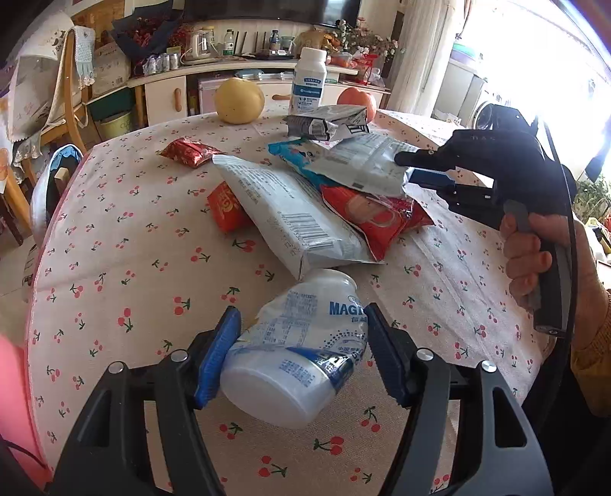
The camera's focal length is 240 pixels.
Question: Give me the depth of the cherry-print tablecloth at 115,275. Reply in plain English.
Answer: I'd estimate 14.1 centimeters.

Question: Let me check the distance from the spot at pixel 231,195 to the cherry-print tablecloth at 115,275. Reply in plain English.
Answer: The distance is about 11.7 centimeters.

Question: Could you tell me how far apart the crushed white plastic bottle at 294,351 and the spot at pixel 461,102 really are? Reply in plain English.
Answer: Close to 263.8 centimeters.

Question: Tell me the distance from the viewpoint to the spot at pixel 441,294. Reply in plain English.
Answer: I'd say 17.3 centimeters.

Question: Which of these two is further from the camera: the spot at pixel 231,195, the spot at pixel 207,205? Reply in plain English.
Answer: The spot at pixel 207,205 is farther.

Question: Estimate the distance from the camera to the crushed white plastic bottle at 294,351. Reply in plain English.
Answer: Depth: 7.9 centimeters.

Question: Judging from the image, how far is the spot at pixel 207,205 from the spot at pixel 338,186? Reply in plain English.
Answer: I get 12.1 centimeters.

